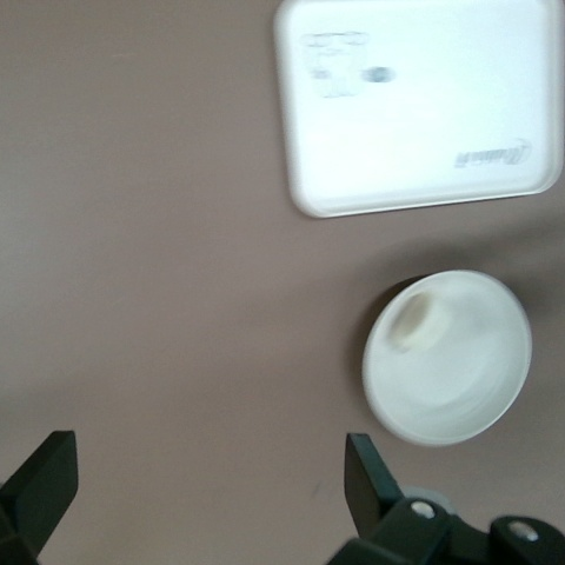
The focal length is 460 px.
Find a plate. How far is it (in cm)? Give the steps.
Pixel: (465, 381)
Edge pixels: (381, 423), (511, 293)
Size in the image = √((511 − 381)² + (423 − 293)²) = 184 px
True size ≈ 20.5 cm
Depth = focal length × true size ÷ size in the image = 460 × 20.5 ÷ 184 = 51.2 cm
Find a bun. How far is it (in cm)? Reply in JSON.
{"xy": [414, 324], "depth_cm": 52.0}
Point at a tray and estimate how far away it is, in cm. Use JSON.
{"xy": [424, 106], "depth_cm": 48.7}
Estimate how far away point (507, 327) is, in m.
0.518
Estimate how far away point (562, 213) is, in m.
0.530
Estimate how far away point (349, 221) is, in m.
0.494
